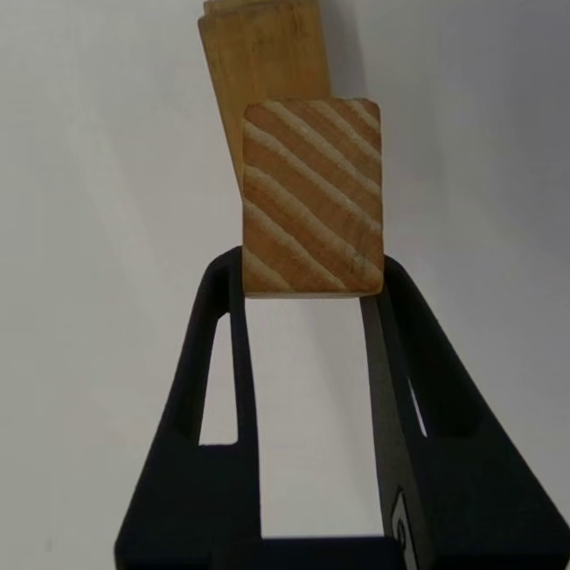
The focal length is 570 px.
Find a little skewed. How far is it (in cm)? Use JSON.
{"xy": [267, 58], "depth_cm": 13.5}
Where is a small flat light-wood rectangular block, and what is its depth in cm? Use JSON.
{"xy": [312, 196], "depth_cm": 9.8}
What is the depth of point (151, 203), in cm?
21.4
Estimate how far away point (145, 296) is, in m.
0.238
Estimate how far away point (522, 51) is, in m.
0.168
